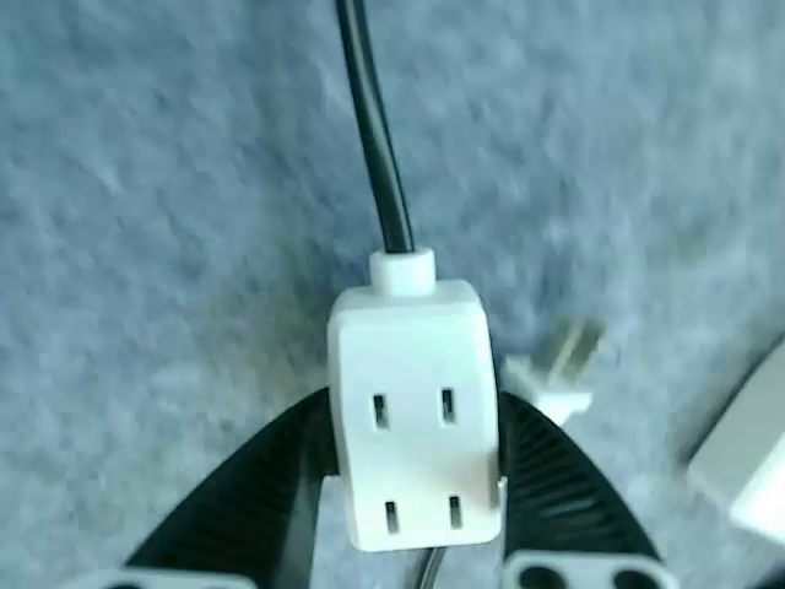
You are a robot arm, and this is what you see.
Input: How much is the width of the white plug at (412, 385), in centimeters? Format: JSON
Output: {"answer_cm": 3.0}
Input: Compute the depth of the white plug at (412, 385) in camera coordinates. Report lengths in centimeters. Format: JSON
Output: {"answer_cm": 10.0}
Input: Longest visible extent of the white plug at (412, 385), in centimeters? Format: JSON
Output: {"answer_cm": 5.8}
